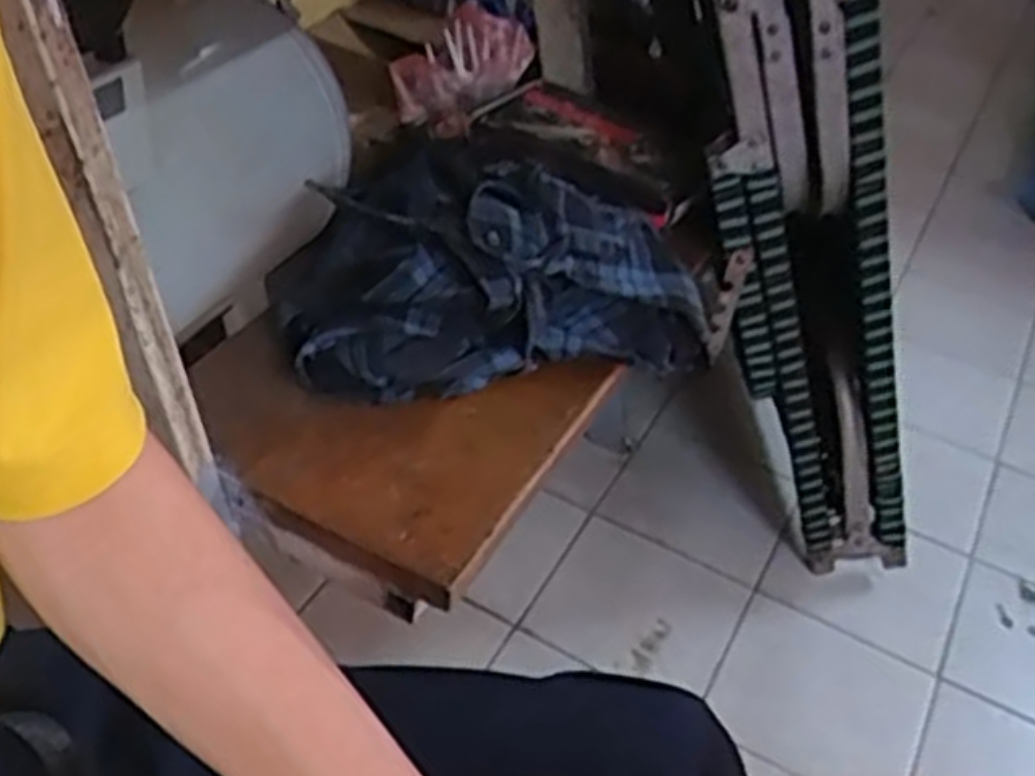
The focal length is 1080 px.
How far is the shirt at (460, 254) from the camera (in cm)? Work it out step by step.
Edge pixels: (278, 327), (696, 279)
Real size ≈ 32.0 cm
Apparent size = √((696 − 278)² + (327 − 279)²) = 421 px
Distance from the camera = focal length × real size ÷ apparent size = 1080 × 32.0 ÷ 421 = 82.1 cm
